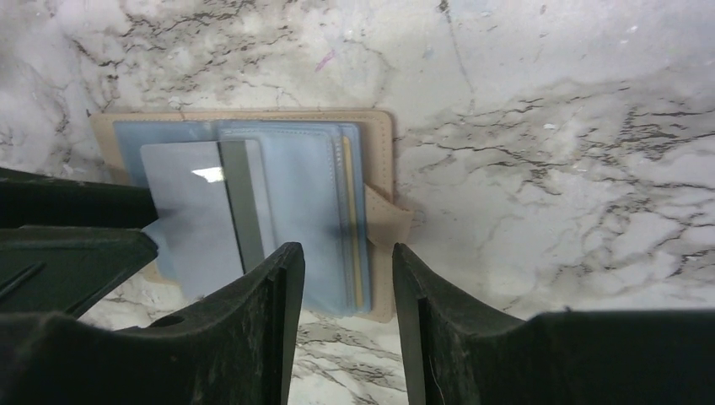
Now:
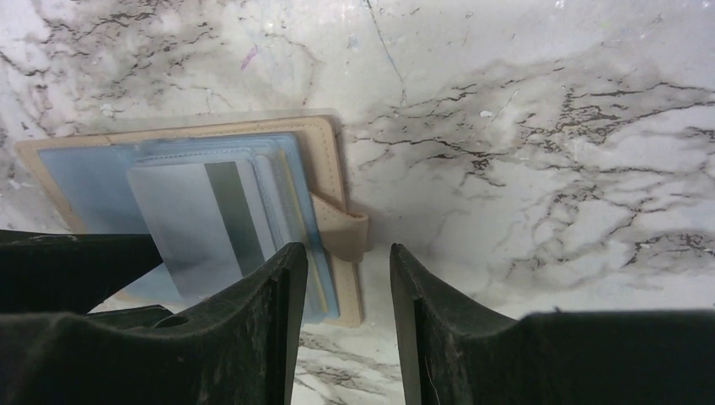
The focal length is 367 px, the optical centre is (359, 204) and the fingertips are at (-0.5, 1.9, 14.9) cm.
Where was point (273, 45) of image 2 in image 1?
[350, 50]
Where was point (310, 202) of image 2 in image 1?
[362, 190]
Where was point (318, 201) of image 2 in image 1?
[369, 190]
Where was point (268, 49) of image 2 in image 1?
[345, 54]
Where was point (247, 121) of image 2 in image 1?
[314, 111]
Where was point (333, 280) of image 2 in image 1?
[371, 274]
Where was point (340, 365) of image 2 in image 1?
[374, 363]
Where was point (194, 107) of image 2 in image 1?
[263, 104]
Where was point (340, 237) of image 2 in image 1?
[385, 230]
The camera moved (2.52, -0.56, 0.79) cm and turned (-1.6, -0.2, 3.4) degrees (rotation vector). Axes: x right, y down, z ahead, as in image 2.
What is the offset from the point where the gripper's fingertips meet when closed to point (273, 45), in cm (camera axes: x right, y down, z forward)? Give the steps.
Match in image 1: (350, 50)
Lens distortion: small
Without the rotation = (350, 50) rotated by (1.6, 0.2, -3.4) degrees = (342, 39)
Disparity in x = 342 - 273 = 69 px
Pixels from centre = 342 - 359 = -17 px
Depth = (focal length * move right - pixels from centre * move ahead) / disparity = (367 * 2.52 - (-17) * 0.79) / 69 = (924.84 - (-13.43)) / 69 = 938.27 / 69 = 13.6 cm
Right of the camera = (x - centre x) * depth / focal length = (273 - 359) * 13.6 / 367 = -3.2 cm
Down from the camera = (y - centre y) * depth / focal length = (45 - 204) * 13.6 / 367 = -5.9 cm
From the fingertips = (right, down, depth) - fingertips = (-3.2, -5.9, 13.6) - (-0.5, 1.9, 14.9) = (-2.7, -7.8, -1.3) cm
Would the fingertips close on that exact spot? no
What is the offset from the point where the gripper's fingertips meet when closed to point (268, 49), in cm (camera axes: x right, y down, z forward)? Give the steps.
Match in image 1: (345, 54)
Lens distortion: small
Without the rotation = (345, 54) rotated by (1.6, 0.2, -3.4) degrees = (337, 43)
Disparity in x = 337 - 268 = 69 px
Pixels from centre = 337 - 359 = -22 px
Depth = (focal length * move right - pixels from centre * move ahead) / disparity = (367 * 2.52 - (-22) * 0.79) / 69 = (924.84 - (-17.38)) / 69 = 942.22 / 69 = 13.7 cm
Right of the camera = (x - centre x) * depth / focal length = (268 - 359) * 13.7 / 367 = -3.4 cm
Down from the camera = (y - centre y) * depth / focal length = (49 - 204) * 13.7 / 367 = -5.8 cm
From the fingertips = (right, down, depth) - fingertips = (-3.4, -5.8, 13.7) - (-0.5, 1.9, 14.9) = (-2.9, -7.7, -1.2) cm
Would the fingertips close on that exact spot? no
